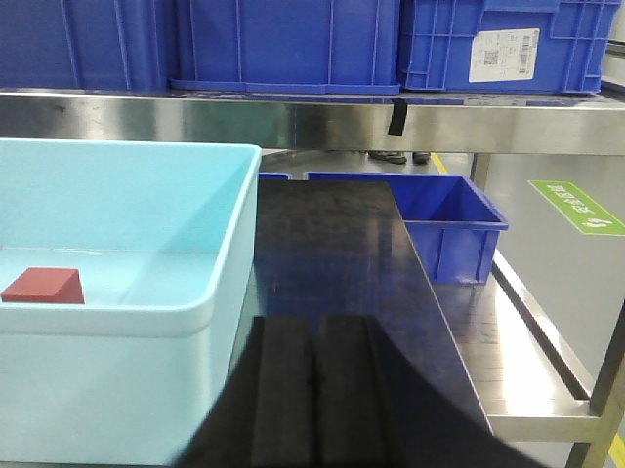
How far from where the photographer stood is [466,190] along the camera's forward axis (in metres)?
1.261

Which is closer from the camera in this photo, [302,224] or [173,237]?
[173,237]

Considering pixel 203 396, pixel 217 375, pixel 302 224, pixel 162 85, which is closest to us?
pixel 203 396

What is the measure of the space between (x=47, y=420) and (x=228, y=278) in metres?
0.105

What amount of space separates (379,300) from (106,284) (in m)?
0.219

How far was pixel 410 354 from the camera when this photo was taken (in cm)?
33.2

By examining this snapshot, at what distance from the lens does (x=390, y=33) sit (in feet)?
2.412

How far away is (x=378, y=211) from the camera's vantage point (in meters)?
0.553

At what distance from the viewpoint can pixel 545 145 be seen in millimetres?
608

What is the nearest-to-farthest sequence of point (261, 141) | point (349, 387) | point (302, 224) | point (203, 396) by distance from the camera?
1. point (349, 387)
2. point (203, 396)
3. point (302, 224)
4. point (261, 141)

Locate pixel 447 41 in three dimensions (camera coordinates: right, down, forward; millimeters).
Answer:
(211, -273, 751)

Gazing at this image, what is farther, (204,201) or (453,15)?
(453,15)

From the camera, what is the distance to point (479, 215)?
1.188m

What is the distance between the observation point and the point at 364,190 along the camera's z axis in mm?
612

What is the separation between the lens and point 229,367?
0.984 feet

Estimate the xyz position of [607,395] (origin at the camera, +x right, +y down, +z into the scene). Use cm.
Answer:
(47.5, 28.7, 77.5)

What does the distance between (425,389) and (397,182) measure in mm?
1261

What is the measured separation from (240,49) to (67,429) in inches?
24.21

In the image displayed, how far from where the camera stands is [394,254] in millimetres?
459

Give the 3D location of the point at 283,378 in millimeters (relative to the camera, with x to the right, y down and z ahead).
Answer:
(-5, 30, 89)

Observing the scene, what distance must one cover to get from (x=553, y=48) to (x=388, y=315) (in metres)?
0.591

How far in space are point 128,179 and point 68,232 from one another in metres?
0.077

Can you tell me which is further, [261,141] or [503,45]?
[503,45]
